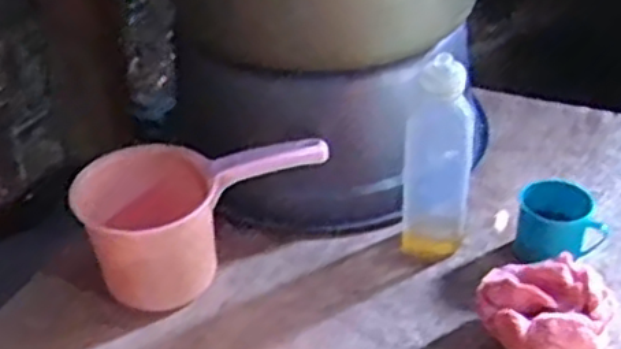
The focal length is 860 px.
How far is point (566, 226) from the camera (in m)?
0.874
